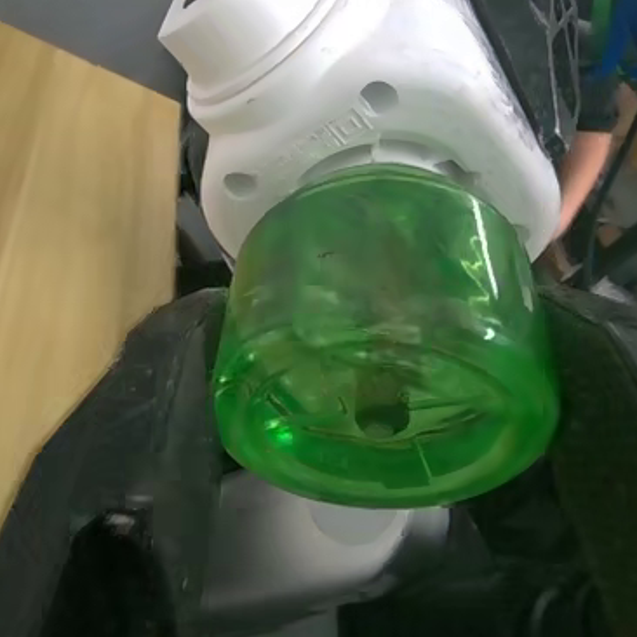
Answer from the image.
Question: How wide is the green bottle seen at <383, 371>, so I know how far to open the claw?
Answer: 4.0 cm.

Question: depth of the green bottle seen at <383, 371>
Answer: 7.9 cm.

